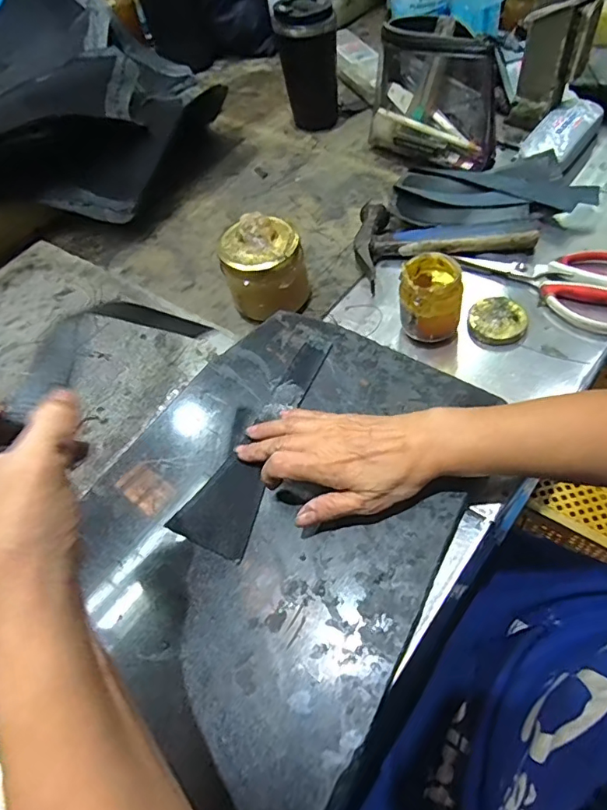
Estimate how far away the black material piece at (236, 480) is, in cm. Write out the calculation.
Edges: (307, 342), (204, 549)
True span: about 18.7 cm
Span in the image = sqrt((307 - 204)^2 + (549 - 342)^2) = 231 px
Focal length: about 490 px
Depth = focal length * true span / span in the image = 490 * 18.7 / 231 = 39.7 cm
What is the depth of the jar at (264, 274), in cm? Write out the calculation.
Edges: (244, 214), (272, 315)
True span: about 11.0 cm
Span in the image = sqrt((272 - 244)^2 + (315 - 214)^2) = 105 px
Depth = focal length * true span / span in the image = 490 * 11.0 / 105 = 51.3 cm
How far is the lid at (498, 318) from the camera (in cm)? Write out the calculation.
Edges: (467, 321), (528, 321)
True span: about 6.0 cm
Span in the image = 528 - 467 = 61 px
Depth = focal length * true span / span in the image = 490 * 6.0 / 61 = 48.2 cm
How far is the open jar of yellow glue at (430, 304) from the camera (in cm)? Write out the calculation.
Edges: (430, 252), (430, 344)
True span: about 8.8 cm
Span in the image = 344 - 252 = 92 px
Depth = focal length * true span / span in the image = 490 * 8.8 / 92 = 46.9 cm
